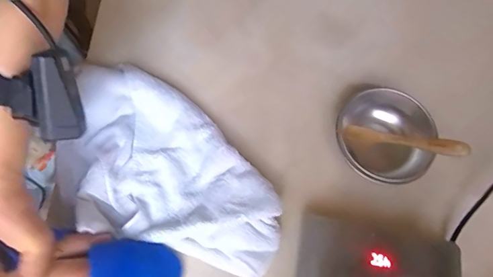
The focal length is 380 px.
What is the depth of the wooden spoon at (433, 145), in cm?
46.6
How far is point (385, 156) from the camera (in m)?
0.454
